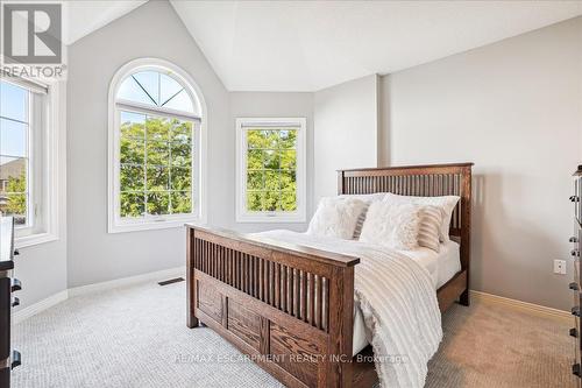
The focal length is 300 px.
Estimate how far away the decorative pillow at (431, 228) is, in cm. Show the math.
Edge pixels: (431, 205), (428, 248)
Real size ~ 35.3 cm
Apparent size = sqrt((431 - 428)**2 + (248 - 205)**2) = 43 px
Depth = focal length * real size / apparent size = 300 * 35.3 / 43 = 246.3 cm
